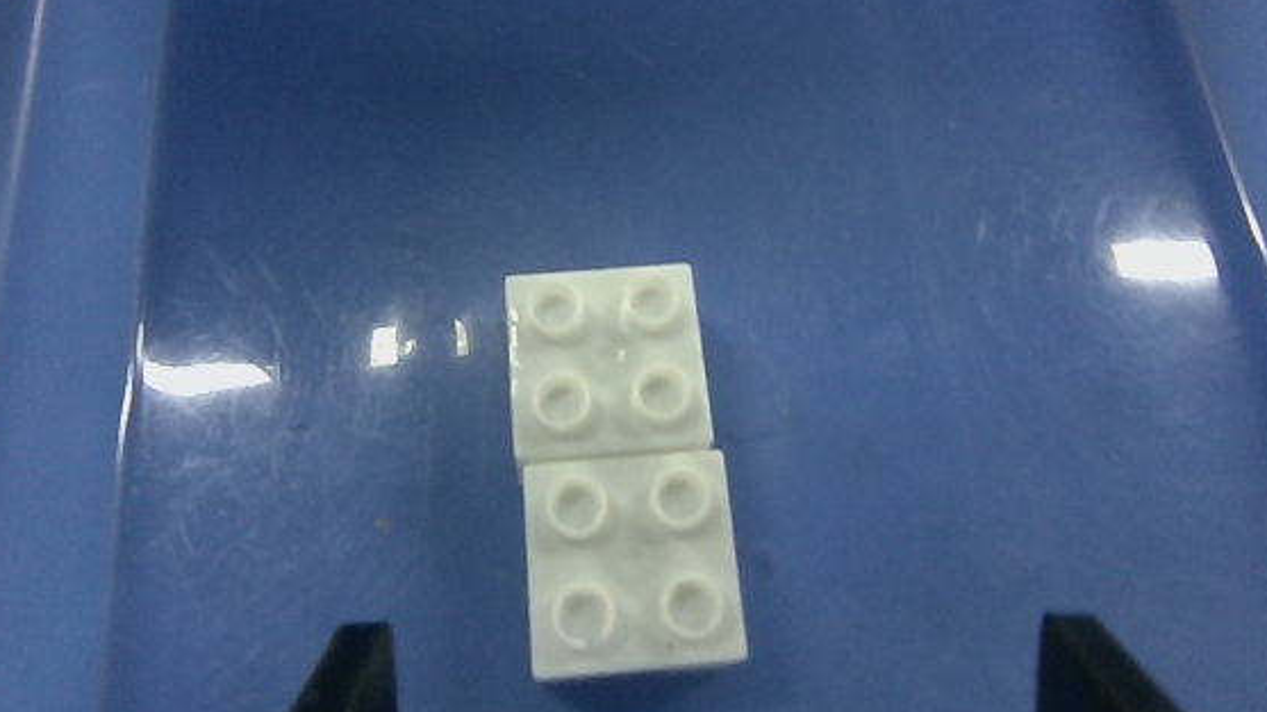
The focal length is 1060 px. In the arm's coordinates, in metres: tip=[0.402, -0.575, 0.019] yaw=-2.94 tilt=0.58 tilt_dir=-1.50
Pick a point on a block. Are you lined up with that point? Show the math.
Block: at (631, 535)
Where the gripper would land: (710, 644)
Gap right in the picture ≈ -0.012 m
Gap up in the picture ≈ 0.016 m
Picture right, in the arm's axes = (cos(yaw), sin(yaw)) = (cos(-2.94), sin(-2.94)) = (-0.980, -0.200)
Picture up, in the arm's axes = (-sin(yaw), cos(yaw)) = (0.200, -0.980)
Move = gap right × picture right + gap up × picture up = -0.012 × (-0.980, -0.200) + 0.016 × (0.200, -0.980) = (0.015, -0.013) m
New position = tip + move = (0.402, -0.575) + (0.015, -0.013) = (0.417, -0.588) m
Distance to move = √(0.015² + (-0.013)²) = 0.01985 m
Lined up (within 0.02 m)? 0.01985 < 0.02, so yes
